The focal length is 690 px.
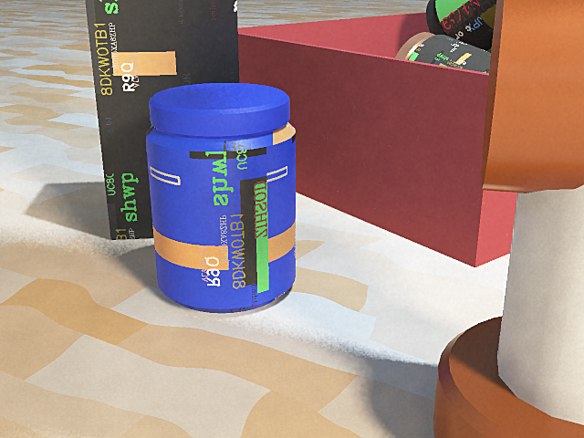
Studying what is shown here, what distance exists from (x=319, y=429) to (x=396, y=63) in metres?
0.253

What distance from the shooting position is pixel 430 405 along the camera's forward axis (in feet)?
1.004

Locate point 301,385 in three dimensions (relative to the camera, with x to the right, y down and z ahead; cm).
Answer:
(0.4, 7.7, 32.0)

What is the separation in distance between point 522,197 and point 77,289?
273 millimetres

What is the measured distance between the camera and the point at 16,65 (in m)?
1.185

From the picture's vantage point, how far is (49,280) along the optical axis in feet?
1.383

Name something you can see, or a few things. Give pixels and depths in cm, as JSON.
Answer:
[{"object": "jar", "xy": [223, 194], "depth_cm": 35.2}]

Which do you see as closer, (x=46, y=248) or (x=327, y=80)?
(x=46, y=248)

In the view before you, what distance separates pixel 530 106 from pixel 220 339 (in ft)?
0.702

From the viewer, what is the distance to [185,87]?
0.395 metres

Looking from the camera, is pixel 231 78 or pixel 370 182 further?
pixel 370 182

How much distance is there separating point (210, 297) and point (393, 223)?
166 mm

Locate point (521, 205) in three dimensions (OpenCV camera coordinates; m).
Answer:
(0.080, -0.005, 0.240)

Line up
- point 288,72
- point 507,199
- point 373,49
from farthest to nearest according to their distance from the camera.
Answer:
point 373,49, point 288,72, point 507,199

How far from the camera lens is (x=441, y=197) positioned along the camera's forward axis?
445 millimetres

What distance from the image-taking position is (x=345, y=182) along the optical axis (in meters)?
0.518

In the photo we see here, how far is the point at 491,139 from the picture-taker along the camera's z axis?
0.205 meters

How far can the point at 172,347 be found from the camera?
35.1 cm
